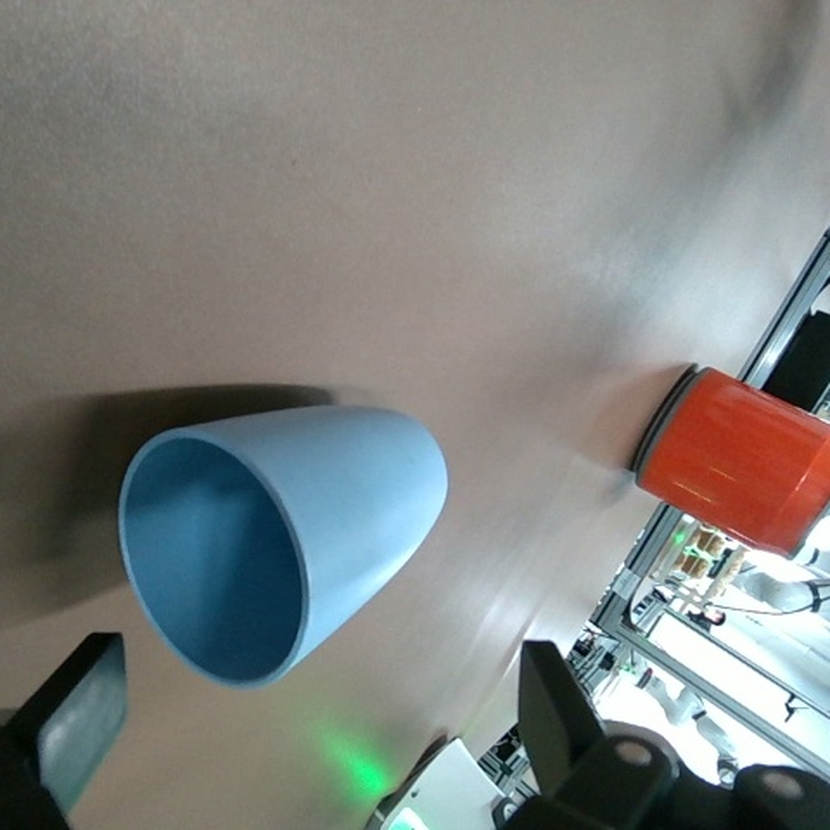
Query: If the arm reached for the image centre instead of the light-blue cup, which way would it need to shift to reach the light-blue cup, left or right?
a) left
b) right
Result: a
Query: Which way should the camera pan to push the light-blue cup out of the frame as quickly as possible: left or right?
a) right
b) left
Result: a
